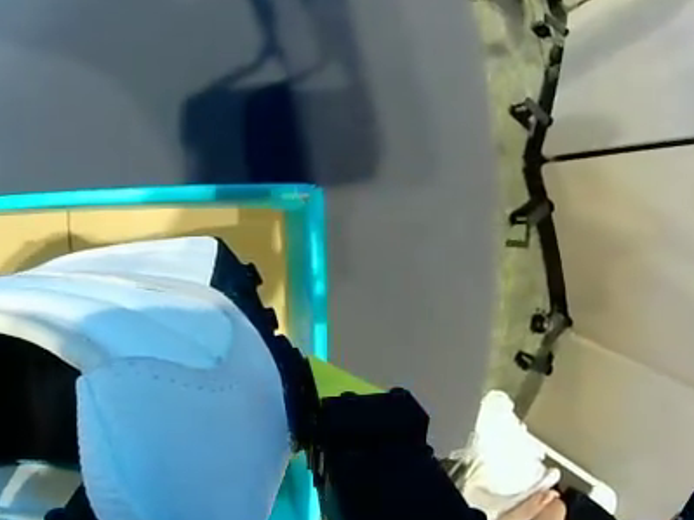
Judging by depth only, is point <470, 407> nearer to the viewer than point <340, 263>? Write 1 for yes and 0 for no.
0
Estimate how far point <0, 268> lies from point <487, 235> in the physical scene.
53.4 cm
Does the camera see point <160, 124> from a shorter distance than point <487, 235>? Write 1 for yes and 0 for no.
1
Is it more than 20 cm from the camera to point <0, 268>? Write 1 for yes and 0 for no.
1
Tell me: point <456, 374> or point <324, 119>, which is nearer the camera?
point <324, 119>
